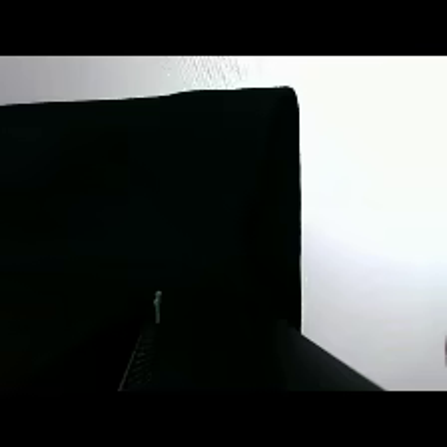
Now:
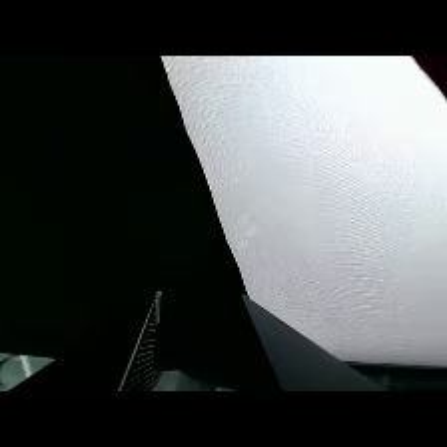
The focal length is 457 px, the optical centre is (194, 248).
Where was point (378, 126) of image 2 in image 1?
out of view
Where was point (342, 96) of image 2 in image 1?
out of view
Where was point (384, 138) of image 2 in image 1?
out of view
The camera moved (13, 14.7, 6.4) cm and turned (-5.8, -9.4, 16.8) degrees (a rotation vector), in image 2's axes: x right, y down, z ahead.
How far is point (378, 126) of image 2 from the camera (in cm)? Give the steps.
In image 1: out of view, so can't triangulate
Depth ~ 16.0 cm
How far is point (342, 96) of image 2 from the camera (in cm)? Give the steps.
In image 1: out of view, so can't triangulate
Depth ~ 16.1 cm
